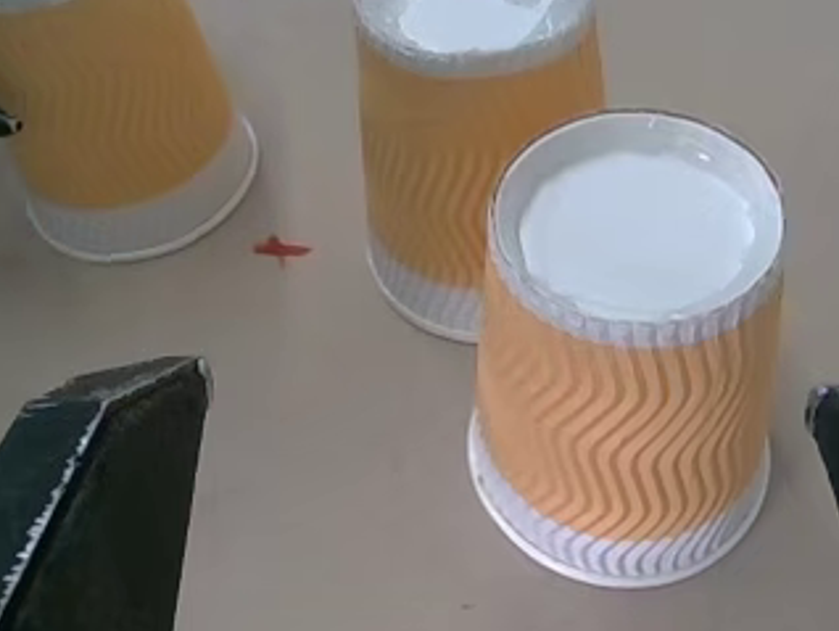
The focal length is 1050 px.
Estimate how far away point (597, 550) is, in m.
0.234
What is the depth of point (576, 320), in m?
0.185
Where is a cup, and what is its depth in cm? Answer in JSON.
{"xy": [634, 291], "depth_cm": 18.5}
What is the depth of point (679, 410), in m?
0.196
